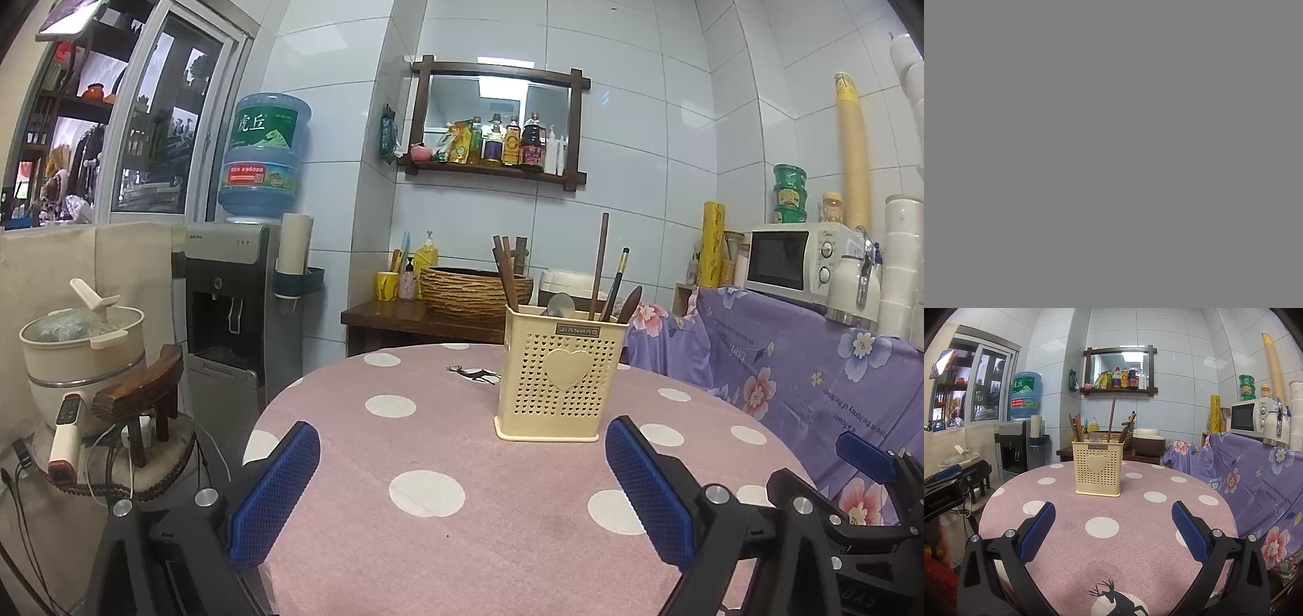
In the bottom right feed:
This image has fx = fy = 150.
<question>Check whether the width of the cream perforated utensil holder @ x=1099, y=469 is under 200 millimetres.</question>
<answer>Yes</answer>
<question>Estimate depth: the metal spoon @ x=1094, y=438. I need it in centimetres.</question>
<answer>From the viewpoint of this photo, the metal spoon @ x=1094, y=438 is 40.6 centimetres away.</answer>
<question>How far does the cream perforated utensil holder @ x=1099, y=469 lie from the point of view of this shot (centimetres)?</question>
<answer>Looking through the camera, the cream perforated utensil holder @ x=1099, y=469 is about 39.8 centimetres away.</answer>
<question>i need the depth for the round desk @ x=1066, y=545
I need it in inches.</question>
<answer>The depth of the round desk @ x=1066, y=545 is 8.6 inches.</answer>
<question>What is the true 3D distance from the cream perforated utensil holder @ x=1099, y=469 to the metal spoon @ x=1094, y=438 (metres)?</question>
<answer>Measured in 3D, the distance from the cream perforated utensil holder @ x=1099, y=469 to the metal spoon @ x=1094, y=438 is 0.089 metres.</answer>
